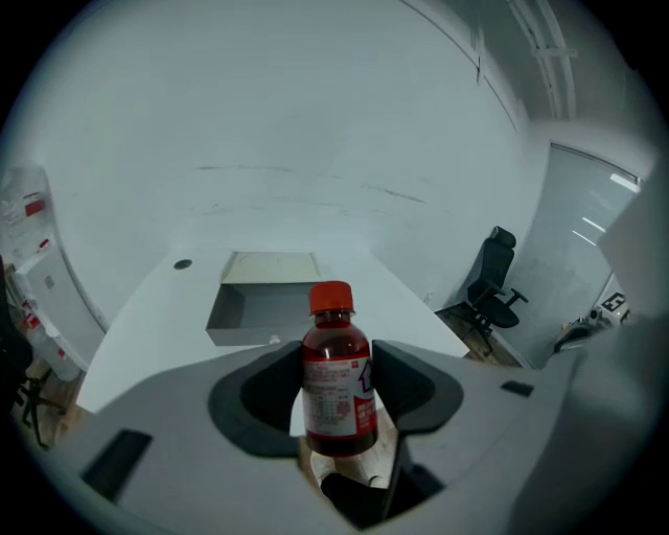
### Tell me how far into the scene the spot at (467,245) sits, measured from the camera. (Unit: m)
1.065 meters

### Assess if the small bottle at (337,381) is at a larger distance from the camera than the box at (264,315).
no

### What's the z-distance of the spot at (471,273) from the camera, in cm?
139.2 centimeters

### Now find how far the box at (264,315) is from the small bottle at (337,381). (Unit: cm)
29.4 centimeters

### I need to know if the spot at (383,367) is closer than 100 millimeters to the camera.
yes

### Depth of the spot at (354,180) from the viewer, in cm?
54.5 centimeters

